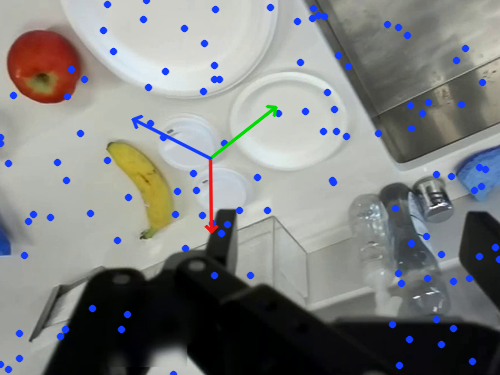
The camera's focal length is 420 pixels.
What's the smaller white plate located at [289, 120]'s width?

approx. 14.9 cm

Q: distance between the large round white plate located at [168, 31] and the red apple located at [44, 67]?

approx. 13.3 cm

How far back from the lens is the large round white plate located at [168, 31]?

approx. 46.4 cm

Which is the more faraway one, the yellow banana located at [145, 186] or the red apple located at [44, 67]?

the yellow banana

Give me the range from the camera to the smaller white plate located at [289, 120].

approx. 53.8 cm

